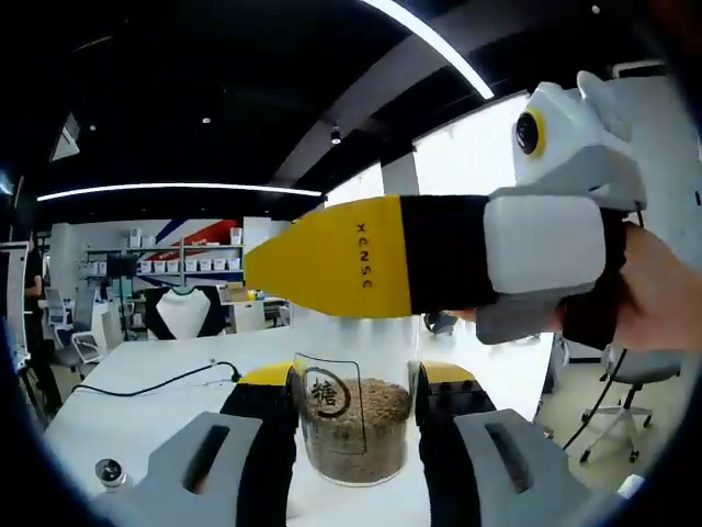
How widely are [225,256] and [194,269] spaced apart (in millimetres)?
775

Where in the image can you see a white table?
(132, 423)

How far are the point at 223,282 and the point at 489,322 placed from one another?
506.6cm

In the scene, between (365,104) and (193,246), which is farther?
(193,246)

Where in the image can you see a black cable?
[129, 393]

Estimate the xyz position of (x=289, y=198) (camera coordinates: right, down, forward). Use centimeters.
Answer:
(-154.3, -139.5, 484.5)

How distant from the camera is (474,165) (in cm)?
214.2

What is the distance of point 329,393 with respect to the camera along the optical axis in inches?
2.93

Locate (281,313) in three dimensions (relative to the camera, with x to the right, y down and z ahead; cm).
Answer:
(-92.5, 62.9, 261.6)

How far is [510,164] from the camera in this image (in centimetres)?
180.8

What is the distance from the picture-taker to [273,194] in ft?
15.027

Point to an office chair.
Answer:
[631, 379]

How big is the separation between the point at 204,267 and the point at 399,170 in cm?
412.5

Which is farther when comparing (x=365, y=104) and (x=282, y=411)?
(x=365, y=104)

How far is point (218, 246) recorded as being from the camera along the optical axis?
430.3 cm

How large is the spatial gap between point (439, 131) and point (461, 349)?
266.8 cm

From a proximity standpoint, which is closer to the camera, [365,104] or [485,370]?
[485,370]

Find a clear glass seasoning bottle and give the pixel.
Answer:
(353, 434)

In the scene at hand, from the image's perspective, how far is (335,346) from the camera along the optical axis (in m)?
0.075

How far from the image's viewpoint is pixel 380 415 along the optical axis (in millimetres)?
72

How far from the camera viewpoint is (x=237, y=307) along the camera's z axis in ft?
8.184
